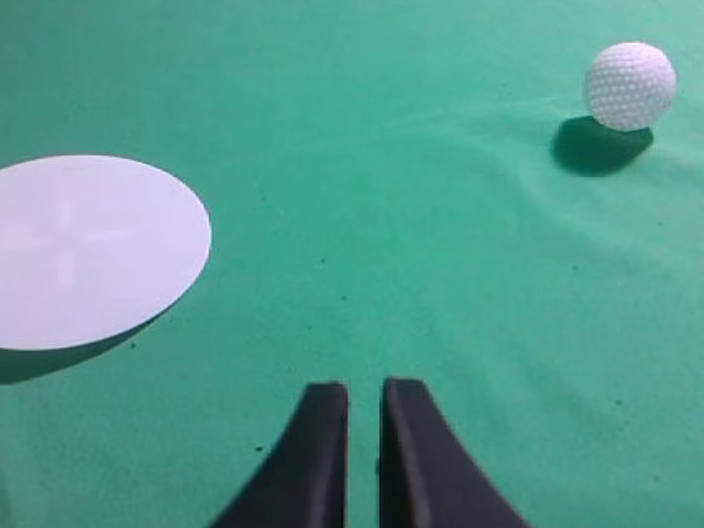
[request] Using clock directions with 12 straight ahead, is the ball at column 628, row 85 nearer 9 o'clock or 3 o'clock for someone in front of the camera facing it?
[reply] 9 o'clock
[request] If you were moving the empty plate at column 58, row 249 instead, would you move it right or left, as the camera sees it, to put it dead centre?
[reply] right
